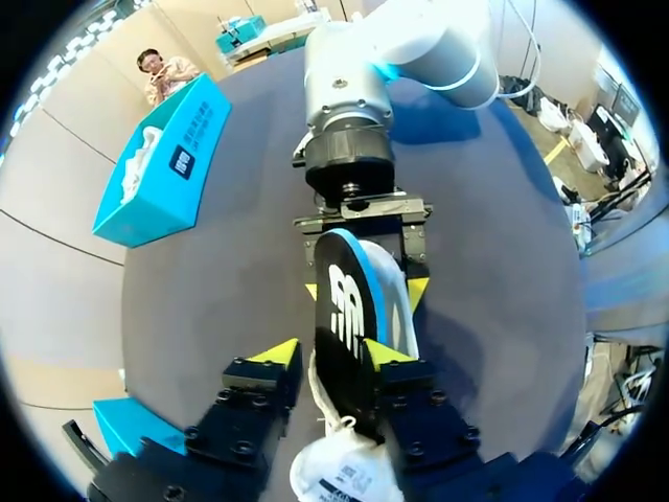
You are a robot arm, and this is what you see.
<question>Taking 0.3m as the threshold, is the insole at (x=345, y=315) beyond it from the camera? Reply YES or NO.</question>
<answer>NO</answer>
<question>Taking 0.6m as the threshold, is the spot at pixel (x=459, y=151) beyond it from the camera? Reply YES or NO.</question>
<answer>NO</answer>
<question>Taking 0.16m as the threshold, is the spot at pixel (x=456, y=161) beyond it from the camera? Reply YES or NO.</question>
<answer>YES</answer>
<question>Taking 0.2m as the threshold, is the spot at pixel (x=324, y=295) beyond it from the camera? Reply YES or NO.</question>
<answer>NO</answer>
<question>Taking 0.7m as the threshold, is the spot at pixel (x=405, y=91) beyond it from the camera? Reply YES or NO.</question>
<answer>NO</answer>
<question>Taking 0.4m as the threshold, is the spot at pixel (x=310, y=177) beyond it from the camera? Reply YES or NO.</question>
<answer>NO</answer>
